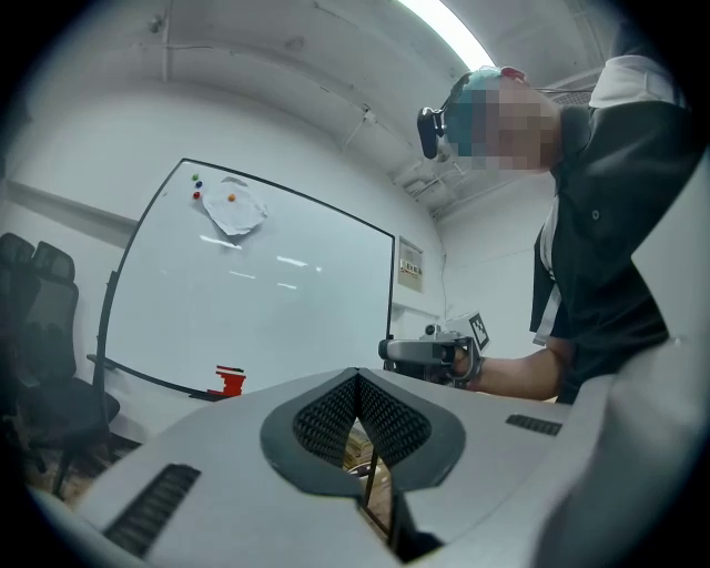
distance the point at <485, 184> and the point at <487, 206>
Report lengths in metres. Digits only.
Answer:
0.318
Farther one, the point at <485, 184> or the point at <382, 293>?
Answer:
point at <485, 184>
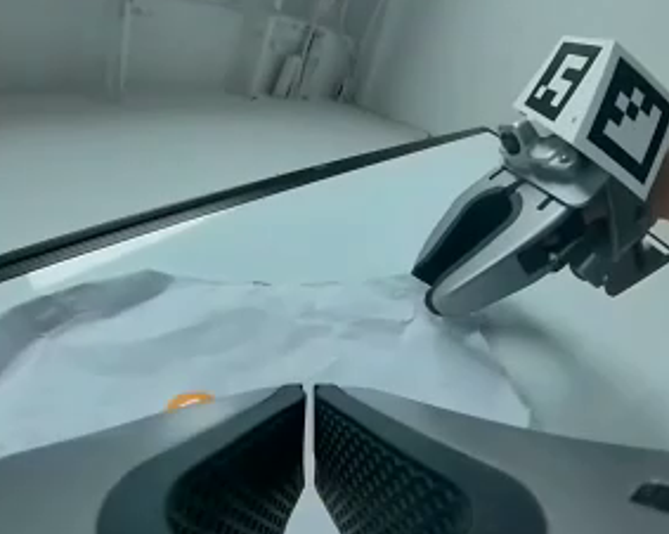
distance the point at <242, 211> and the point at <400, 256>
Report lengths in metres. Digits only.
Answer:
0.143
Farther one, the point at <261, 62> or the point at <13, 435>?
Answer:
point at <261, 62>
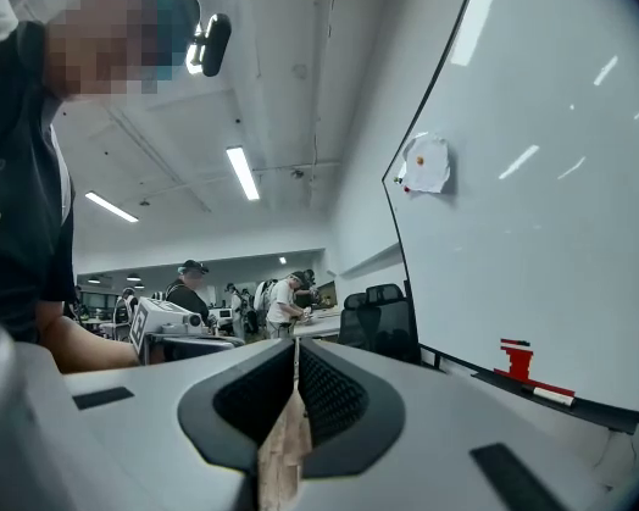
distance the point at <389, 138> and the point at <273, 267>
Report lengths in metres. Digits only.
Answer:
4.033
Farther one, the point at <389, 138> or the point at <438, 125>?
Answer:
point at <389, 138>
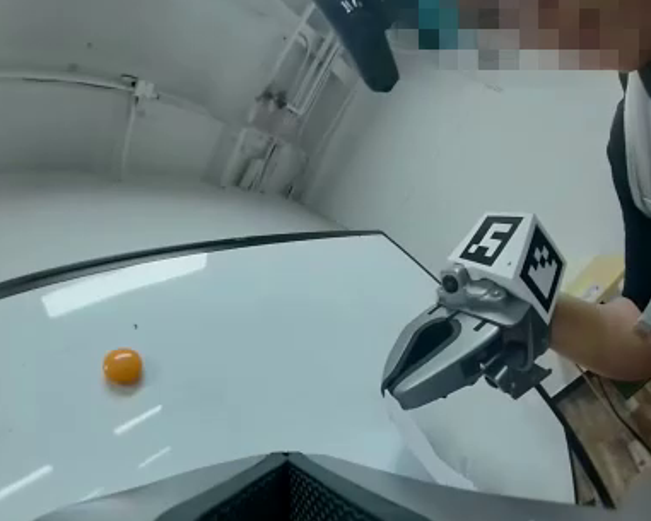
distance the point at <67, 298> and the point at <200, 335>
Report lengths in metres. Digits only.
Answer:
0.138
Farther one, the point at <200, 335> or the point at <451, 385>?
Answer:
point at <200, 335>
